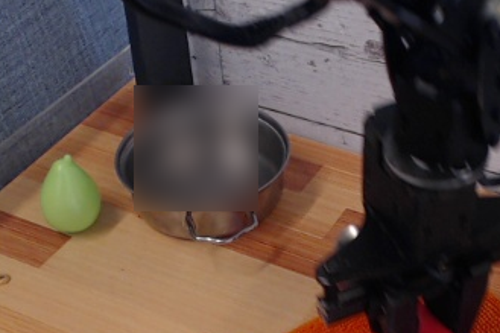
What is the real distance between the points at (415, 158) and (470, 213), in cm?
3.8
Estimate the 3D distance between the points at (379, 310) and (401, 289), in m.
0.015
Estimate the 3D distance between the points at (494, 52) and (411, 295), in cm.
11.7
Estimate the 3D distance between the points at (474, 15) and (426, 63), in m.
0.046
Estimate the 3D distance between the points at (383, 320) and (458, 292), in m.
0.042
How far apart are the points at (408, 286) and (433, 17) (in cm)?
14.1
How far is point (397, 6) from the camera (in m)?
0.265
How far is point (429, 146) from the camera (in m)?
0.340
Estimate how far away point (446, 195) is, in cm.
35.7
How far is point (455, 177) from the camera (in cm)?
34.1
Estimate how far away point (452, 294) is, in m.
0.418
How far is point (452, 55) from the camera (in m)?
0.335
